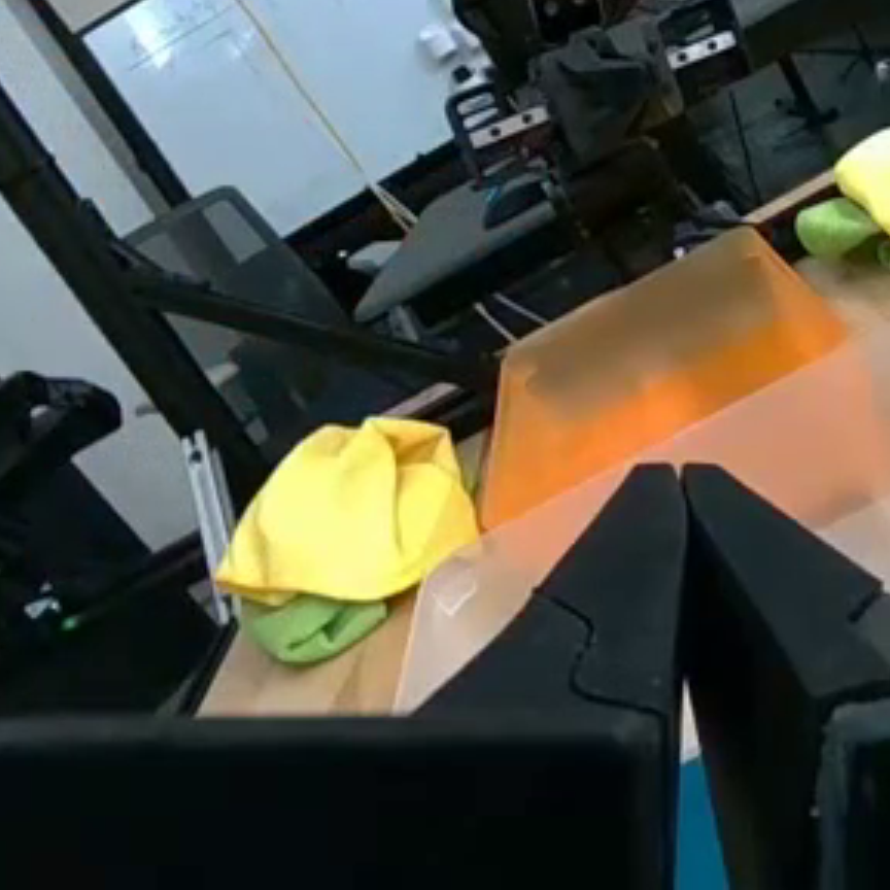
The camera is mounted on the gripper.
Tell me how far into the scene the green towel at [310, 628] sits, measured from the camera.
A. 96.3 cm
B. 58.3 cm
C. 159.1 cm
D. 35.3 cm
B. 58.3 cm
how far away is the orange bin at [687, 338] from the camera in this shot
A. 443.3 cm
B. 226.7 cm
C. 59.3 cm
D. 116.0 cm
C. 59.3 cm
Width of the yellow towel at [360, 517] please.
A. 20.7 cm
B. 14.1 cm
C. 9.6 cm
B. 14.1 cm
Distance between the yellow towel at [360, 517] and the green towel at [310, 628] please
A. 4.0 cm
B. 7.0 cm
B. 7.0 cm
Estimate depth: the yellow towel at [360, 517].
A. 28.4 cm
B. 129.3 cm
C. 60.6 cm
C. 60.6 cm
